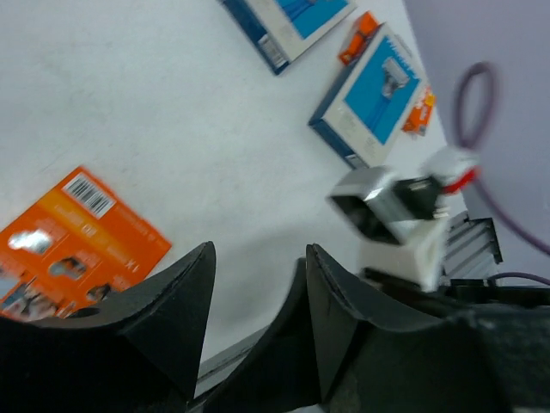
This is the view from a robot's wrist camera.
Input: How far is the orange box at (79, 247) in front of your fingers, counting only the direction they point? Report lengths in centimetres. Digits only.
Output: 6
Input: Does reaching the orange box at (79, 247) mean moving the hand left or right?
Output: left
